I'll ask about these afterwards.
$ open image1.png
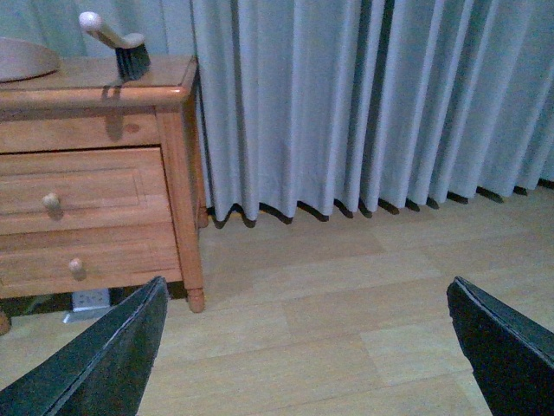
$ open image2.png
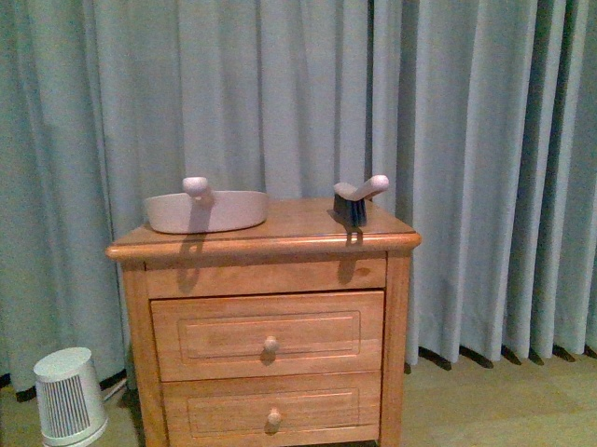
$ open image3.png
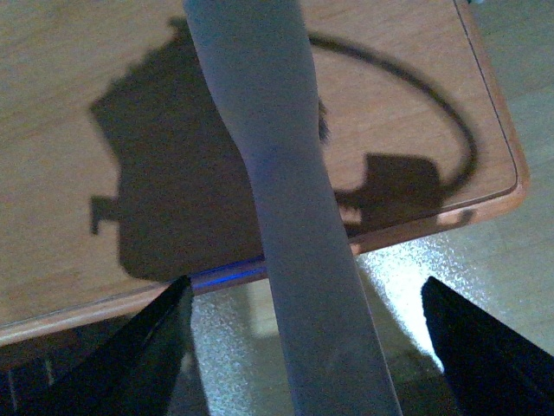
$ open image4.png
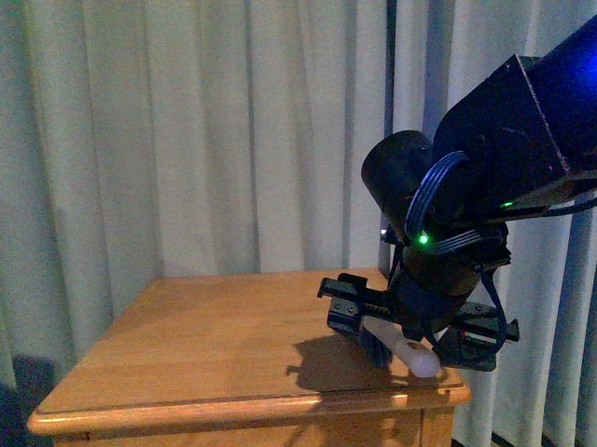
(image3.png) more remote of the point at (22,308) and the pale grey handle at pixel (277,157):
The point at (22,308).
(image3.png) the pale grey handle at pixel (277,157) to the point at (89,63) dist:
14.6 centimeters.
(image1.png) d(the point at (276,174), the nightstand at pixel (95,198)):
52.3 centimeters.
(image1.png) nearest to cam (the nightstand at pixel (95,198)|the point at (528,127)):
The nightstand at pixel (95,198).
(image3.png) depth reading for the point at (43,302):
18.1 centimeters.
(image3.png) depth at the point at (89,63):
18.3 centimeters.
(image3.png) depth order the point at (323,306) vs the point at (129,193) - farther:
The point at (129,193).
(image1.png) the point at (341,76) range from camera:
86.4 centimeters.
